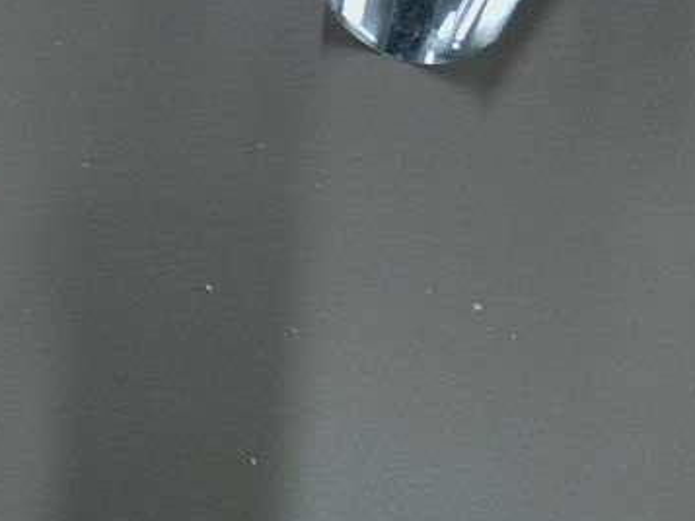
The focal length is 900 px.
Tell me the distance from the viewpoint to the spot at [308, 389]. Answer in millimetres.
About 344 millimetres
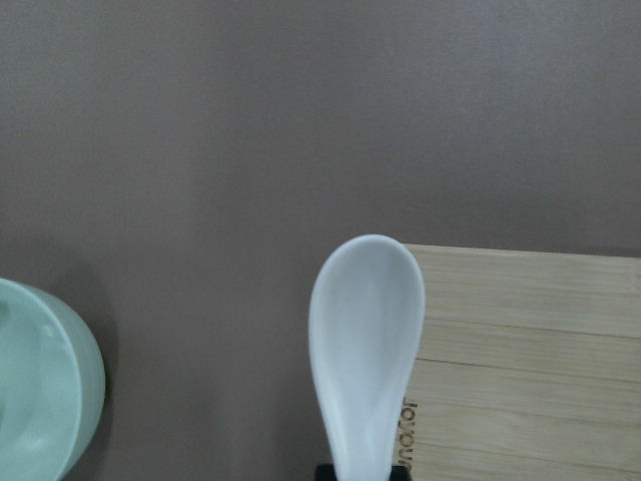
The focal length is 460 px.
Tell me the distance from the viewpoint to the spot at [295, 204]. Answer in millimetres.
About 291 millimetres
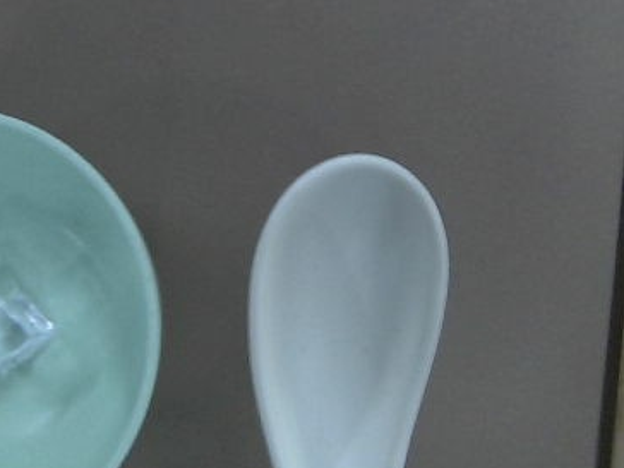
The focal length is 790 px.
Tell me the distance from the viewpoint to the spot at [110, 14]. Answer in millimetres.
About 286 millimetres
